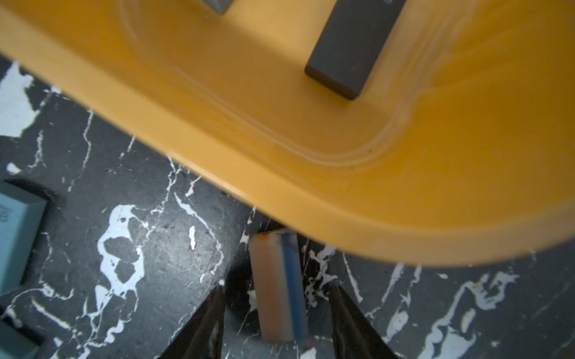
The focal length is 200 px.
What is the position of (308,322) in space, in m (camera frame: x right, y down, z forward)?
(0.015, 0.067, 0.102)

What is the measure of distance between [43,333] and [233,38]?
165 millimetres

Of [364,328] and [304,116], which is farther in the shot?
[304,116]

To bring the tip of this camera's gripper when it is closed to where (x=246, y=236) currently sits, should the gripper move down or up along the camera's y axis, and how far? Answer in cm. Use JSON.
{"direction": "up", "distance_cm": 2.5}

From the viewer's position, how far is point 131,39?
8.0cm

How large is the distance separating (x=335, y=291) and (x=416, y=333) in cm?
5.3

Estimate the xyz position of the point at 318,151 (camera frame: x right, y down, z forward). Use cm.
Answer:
(1.7, -1.2, 9.0)

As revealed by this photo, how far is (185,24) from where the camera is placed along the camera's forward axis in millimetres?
85

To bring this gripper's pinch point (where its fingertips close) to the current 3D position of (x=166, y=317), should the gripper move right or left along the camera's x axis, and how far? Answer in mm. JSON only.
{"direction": "left", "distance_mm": 57}

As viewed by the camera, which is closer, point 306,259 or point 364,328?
point 364,328

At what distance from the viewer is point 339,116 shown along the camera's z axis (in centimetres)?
9.0

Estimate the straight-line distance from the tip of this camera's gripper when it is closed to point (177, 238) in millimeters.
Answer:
56

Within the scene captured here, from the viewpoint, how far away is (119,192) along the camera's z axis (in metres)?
0.097

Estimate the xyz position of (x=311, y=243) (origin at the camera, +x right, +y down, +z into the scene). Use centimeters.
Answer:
(1.6, 2.9, 9.9)

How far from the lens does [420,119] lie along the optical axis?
8.4cm

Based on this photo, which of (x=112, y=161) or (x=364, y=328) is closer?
(x=364, y=328)

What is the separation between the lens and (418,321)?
10.1cm

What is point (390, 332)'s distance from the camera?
10.2 centimetres

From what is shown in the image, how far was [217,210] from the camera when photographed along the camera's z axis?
9.8 cm

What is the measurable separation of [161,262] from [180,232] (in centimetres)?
1.7

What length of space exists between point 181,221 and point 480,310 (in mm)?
155

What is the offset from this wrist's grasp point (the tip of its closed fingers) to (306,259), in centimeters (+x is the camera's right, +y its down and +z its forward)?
(1.3, -1.4, 0.4)

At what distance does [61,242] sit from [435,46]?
19.4 centimetres

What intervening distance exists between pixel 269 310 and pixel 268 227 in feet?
0.109

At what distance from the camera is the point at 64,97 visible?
0.094 meters
